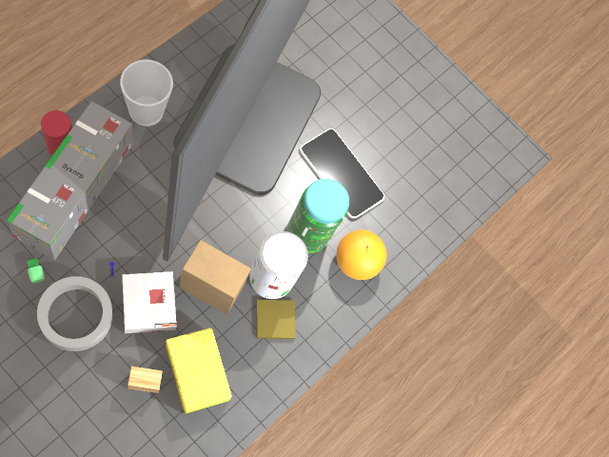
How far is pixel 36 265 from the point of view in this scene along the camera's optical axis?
120.1 centimetres

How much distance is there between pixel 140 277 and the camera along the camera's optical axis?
1207mm

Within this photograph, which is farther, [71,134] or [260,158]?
[260,158]

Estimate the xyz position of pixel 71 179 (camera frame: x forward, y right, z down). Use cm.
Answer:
(118.5, -32.3, -6.8)

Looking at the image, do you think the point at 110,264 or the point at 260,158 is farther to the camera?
the point at 260,158

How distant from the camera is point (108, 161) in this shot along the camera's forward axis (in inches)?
47.66

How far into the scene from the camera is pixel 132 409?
1.17m

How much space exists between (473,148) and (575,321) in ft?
2.75

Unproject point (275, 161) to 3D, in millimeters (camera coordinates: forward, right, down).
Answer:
(1321, -45, -103)

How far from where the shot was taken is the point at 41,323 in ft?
3.82

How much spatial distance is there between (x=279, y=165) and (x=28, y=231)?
1.275 feet

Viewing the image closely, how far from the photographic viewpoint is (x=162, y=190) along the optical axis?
1282 mm

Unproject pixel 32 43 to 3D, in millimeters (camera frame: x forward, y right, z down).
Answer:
(2049, -653, -445)

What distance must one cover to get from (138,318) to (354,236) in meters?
0.33

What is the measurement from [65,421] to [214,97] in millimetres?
532

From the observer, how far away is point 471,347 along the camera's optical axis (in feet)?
6.56

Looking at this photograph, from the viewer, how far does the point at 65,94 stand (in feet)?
6.63

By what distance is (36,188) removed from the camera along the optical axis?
1.17 metres

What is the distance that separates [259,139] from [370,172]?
183mm

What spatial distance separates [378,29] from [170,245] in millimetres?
569
